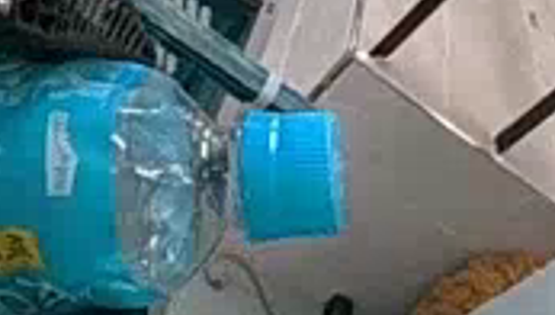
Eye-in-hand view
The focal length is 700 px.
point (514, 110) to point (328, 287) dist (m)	0.51
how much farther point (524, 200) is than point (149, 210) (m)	1.00
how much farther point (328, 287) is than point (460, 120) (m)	0.25
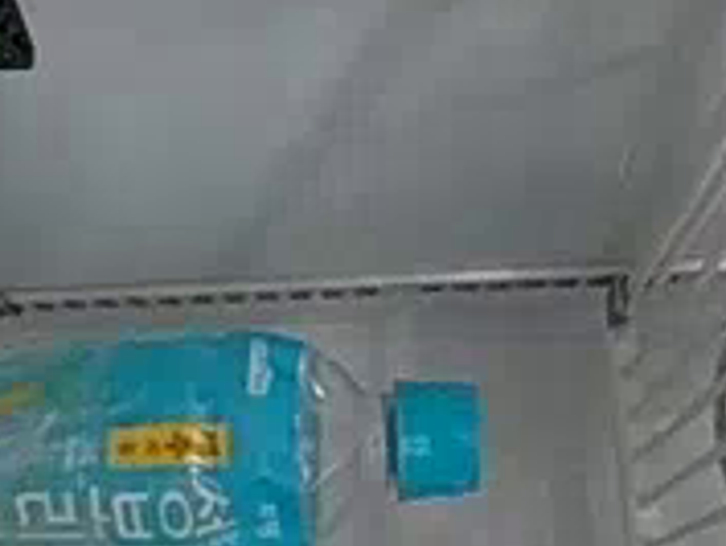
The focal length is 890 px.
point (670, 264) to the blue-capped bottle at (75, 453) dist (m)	0.21
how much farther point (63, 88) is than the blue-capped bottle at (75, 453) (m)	0.03
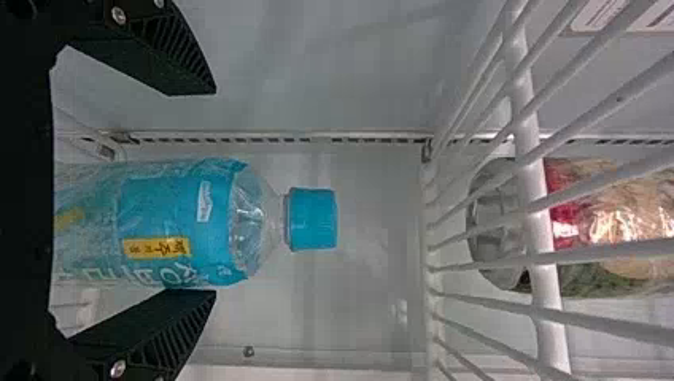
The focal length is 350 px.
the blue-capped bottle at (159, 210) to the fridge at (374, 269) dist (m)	0.21
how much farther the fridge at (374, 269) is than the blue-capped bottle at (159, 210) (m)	0.17
